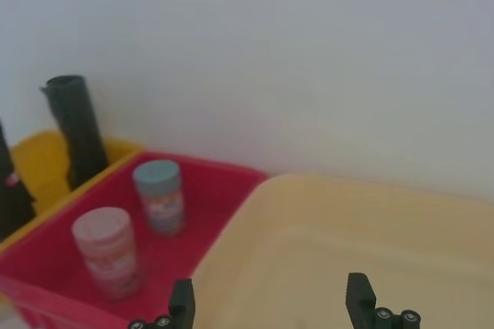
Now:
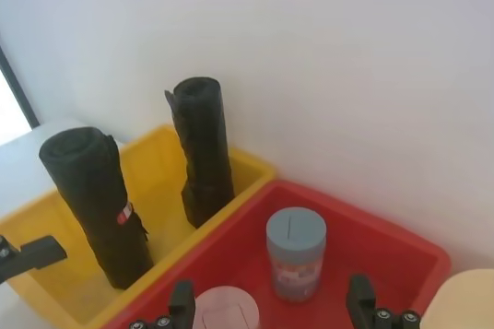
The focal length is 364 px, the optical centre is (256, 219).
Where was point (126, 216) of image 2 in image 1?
[14, 180]
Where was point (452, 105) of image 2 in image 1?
[240, 69]
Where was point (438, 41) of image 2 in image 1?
[221, 29]
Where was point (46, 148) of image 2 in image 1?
out of view
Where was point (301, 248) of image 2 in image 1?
[160, 181]
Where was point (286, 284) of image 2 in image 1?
[157, 219]
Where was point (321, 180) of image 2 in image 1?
[178, 148]
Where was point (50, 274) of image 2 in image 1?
out of view
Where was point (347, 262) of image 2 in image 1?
[207, 205]
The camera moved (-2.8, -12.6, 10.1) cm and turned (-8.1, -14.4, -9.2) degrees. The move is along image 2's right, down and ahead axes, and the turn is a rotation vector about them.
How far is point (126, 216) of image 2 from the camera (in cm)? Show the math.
Match in image 1: (14, 180)
Lens distortion: small
With the camera's turn undone = (14, 180) rotated by (8.1, 14.4, 9.2) degrees = (136, 106)
Shift in y = 106 - 216 = -110 px
Pixels from centre = 106 - 219 = -113 px
Depth = (focal length * move down - pixels from centre * move ahead) / shift = (364 * (-12.6) - (-113) * 10.1) / (-110) = (-4586.4 - (-1141.3)) / (-110) = -3445.1 / (-110) = 31.3 cm
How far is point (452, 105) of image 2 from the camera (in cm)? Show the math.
Match in image 1: (240, 69)
Lens distortion: small
With the camera's turn undone = (240, 69) rotated by (8.1, 14.4, 9.2) degrees = (366, 6)
Shift in y = 6 - 105 = -99 px
Pixels from centre = 6 - 219 = -213 px
Depth = (focal length * move down - pixels from centre * move ahead) / shift = (364 * (-12.6) - (-213) * 10.1) / (-99) = (-4586.4 - (-2151.3)) / (-99) = -2435.1 / (-99) = 24.6 cm
